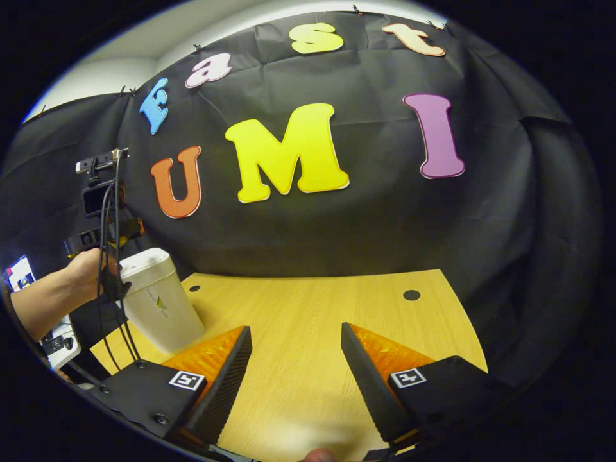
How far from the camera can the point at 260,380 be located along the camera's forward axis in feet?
1.045

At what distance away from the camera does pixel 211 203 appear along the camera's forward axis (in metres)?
0.653

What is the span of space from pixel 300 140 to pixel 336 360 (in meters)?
0.640

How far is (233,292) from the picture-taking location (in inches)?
26.87

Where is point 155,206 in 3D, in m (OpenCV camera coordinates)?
(-0.652, -0.125, 0.706)

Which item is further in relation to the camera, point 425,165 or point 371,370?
point 425,165

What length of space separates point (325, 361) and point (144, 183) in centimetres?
101.1

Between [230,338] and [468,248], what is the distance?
0.736 meters

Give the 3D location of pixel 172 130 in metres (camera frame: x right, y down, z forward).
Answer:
(-0.529, -0.463, 0.594)

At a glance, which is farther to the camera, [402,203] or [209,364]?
[402,203]

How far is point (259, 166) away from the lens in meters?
0.585

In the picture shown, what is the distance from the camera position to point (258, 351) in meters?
0.406

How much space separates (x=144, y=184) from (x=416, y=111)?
3.543 feet

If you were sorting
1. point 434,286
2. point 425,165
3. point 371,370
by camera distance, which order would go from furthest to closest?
point 434,286 > point 425,165 > point 371,370

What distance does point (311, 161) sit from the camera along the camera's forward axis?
551 mm

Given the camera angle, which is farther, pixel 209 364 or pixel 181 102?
pixel 181 102

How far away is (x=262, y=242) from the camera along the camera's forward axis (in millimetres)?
679

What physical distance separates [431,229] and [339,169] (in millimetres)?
349

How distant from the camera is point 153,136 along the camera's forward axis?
614mm

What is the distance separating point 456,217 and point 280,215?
0.559m

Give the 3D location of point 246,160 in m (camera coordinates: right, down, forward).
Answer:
(-0.189, -0.252, 0.586)

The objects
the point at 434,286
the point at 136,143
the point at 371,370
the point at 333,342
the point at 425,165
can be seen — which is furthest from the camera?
the point at 136,143

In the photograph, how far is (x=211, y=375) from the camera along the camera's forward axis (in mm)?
73
